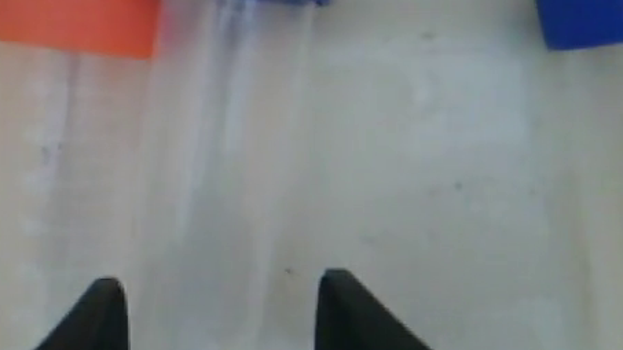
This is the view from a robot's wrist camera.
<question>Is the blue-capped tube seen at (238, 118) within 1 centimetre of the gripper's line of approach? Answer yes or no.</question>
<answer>no</answer>
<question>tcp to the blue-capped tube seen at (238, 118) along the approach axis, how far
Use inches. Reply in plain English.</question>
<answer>Only counting the approach direction, the blue-capped tube seen at (238, 118) is forward of the fingertip plane by 1.3 inches.</answer>
